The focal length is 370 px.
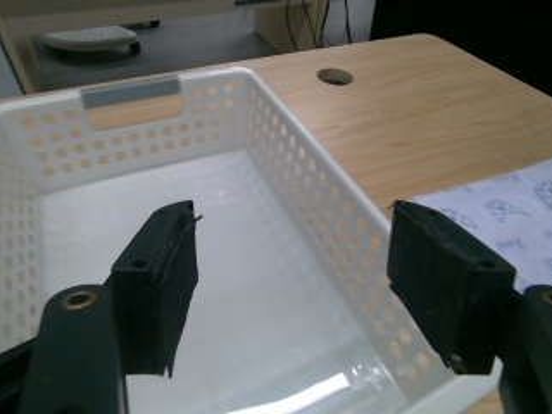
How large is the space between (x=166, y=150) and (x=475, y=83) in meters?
0.432

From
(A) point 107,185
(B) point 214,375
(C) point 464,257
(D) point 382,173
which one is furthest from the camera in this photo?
(D) point 382,173

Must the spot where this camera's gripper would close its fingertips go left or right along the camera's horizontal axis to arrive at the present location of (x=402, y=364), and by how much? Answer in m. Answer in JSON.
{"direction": "right", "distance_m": 0.069}

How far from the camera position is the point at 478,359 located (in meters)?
0.076

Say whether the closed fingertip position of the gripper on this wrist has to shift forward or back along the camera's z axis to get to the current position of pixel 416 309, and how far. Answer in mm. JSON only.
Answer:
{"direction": "back", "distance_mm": 23}

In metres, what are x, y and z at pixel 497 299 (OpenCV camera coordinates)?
(0.041, 0.017, 0.072)

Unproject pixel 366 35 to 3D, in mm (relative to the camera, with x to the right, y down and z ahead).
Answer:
(426, -815, 1793)

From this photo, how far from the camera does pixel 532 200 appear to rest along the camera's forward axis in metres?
0.318

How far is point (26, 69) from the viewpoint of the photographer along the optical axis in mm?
1226

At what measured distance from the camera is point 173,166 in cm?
34.9

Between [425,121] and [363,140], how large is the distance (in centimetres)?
9.3

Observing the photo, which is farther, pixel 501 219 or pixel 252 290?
pixel 501 219

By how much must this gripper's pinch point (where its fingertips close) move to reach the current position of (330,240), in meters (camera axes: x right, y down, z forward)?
(0.034, 0.017, 0.152)

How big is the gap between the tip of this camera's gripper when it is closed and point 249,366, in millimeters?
148

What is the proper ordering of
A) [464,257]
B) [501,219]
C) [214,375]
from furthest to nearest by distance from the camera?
1. [501,219]
2. [214,375]
3. [464,257]

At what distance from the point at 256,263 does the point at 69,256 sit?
0.140 metres

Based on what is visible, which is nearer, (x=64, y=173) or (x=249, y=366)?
(x=249, y=366)

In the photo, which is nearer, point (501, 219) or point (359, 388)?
point (359, 388)

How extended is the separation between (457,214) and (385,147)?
5.06 inches

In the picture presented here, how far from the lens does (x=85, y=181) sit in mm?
321

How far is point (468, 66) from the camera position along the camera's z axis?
563mm

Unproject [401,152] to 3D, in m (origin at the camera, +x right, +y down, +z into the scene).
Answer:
(0.129, -0.057, 0.398)

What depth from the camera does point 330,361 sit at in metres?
0.235

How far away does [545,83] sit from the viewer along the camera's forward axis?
3.189 feet

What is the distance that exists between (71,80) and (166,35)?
595mm

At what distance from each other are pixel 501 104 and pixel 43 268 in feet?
1.760

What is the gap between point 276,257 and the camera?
0.939 ft
